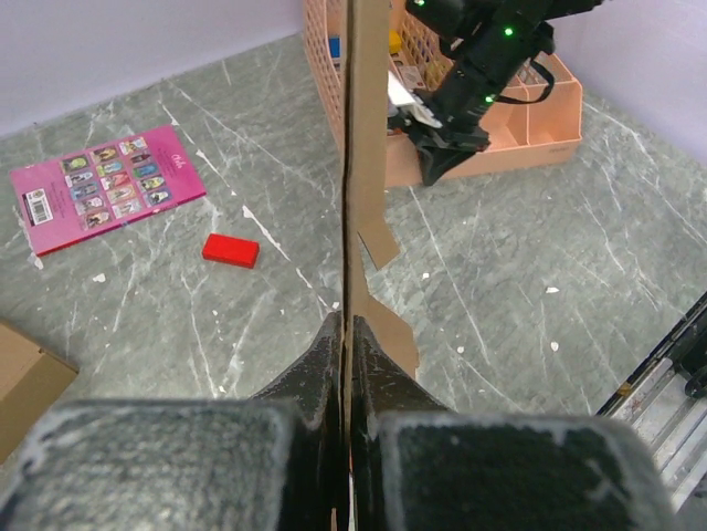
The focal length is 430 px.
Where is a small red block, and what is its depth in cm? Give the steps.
Pixel: (227, 249)
Edge pixels: (204, 245), (256, 256)
Apparent size = sqrt((256 - 204)**2 + (256 - 245)**2) = 53 px
Physical size ~ 6.0 cm
Distance = focal length * physical size / apparent size = 430 * 6.0 / 53 = 48.7 cm
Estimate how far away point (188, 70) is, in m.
0.66
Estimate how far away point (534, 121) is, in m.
0.62
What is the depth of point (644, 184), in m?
0.61
